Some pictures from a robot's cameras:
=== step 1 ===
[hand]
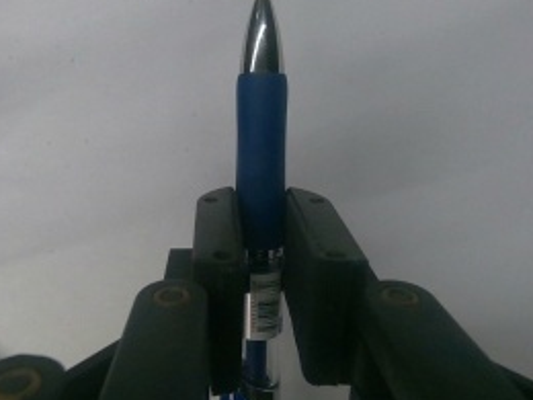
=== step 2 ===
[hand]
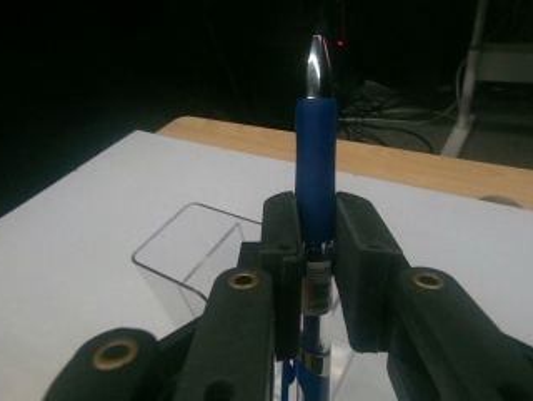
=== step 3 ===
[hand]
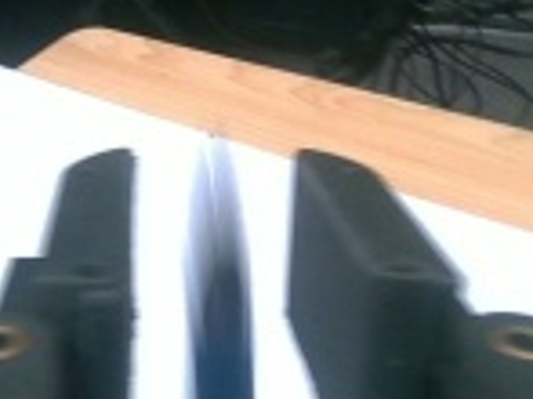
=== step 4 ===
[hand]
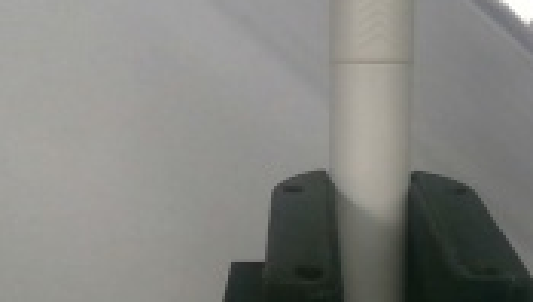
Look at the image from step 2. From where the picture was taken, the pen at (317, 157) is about 83 mm away.
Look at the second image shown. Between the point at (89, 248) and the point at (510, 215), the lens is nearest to the point at (510, 215).
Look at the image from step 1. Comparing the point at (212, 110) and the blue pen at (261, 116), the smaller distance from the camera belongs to the blue pen at (261, 116).
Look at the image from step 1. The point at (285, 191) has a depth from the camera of 93 mm.
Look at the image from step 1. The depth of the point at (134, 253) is 152 mm.
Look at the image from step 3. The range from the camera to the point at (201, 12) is 1437 mm.
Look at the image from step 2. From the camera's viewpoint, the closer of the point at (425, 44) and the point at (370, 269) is the point at (370, 269).
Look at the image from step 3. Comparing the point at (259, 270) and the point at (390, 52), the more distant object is the point at (390, 52).
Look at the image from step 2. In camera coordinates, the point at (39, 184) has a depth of 818 mm.
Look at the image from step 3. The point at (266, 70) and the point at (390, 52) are 1308 mm apart.
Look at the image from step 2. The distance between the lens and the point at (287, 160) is 470 mm.
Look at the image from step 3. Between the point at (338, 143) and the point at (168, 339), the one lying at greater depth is the point at (338, 143).
